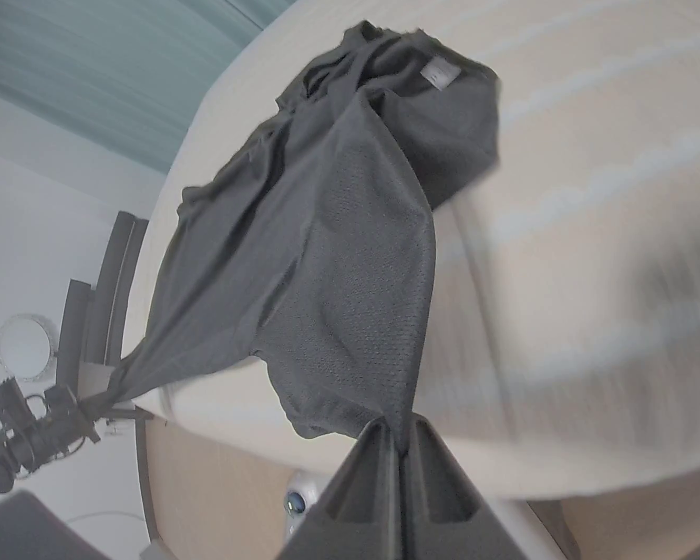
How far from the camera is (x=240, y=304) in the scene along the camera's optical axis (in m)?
0.25

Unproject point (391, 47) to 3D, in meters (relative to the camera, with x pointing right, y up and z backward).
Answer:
(0.026, 0.176, -0.165)

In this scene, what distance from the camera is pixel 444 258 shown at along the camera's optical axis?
0.15 metres

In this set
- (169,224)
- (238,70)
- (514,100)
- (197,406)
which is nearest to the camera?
(514,100)

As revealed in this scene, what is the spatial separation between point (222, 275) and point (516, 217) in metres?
0.29

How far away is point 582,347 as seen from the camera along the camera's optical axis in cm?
9.1

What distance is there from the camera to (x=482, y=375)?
0.12m

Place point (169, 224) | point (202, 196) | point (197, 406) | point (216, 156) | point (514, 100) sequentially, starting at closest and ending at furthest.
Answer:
point (514, 100), point (197, 406), point (202, 196), point (216, 156), point (169, 224)

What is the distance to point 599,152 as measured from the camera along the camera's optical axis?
9.8 cm

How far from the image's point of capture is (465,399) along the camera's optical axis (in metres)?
0.12

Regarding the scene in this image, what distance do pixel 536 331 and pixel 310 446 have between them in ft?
0.54

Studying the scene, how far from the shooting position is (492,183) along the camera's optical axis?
13.8 centimetres

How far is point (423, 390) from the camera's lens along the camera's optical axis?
0.446 ft

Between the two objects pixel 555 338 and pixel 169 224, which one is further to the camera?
pixel 169 224

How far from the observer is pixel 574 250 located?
0.333 ft

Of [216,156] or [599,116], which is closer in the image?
[599,116]

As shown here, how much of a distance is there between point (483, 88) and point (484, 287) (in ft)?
0.46

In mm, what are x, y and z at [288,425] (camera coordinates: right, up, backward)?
(-49, -109, -192)

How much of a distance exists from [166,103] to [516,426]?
2.37 meters

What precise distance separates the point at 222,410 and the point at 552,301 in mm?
298

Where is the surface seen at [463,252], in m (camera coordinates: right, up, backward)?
(0.062, 0.015, -0.140)

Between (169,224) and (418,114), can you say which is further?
(169,224)

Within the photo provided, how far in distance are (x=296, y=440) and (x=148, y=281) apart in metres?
0.66
